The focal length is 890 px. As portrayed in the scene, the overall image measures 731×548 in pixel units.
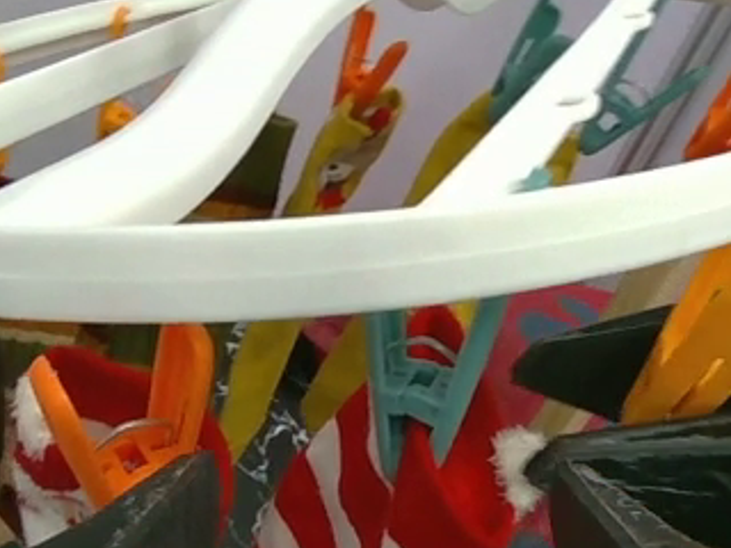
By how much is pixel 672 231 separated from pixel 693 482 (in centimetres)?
6.2

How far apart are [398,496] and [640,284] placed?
0.253 m

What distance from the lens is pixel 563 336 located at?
0.202 m

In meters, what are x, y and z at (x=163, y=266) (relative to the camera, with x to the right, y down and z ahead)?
(-0.029, -0.001, 0.131)

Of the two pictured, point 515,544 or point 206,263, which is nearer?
point 206,263

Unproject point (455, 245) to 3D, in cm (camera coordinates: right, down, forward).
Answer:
(1.4, -0.4, 13.7)

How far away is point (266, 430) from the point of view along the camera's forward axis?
2.527 feet

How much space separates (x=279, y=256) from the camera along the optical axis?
0.132 meters

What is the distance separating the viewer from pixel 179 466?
0.132 metres

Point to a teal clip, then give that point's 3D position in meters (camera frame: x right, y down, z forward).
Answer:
[421,382], at (0.012, 0.024, 0.192)

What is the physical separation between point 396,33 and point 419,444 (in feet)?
1.996

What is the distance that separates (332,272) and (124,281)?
30 millimetres

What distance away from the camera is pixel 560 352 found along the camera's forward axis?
0.662 feet

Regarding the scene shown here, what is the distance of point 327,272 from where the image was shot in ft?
0.438

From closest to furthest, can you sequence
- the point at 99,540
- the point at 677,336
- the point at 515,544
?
1. the point at 99,540
2. the point at 677,336
3. the point at 515,544

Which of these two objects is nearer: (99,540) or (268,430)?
(99,540)

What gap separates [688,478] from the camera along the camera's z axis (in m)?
0.180

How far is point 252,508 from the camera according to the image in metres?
0.696
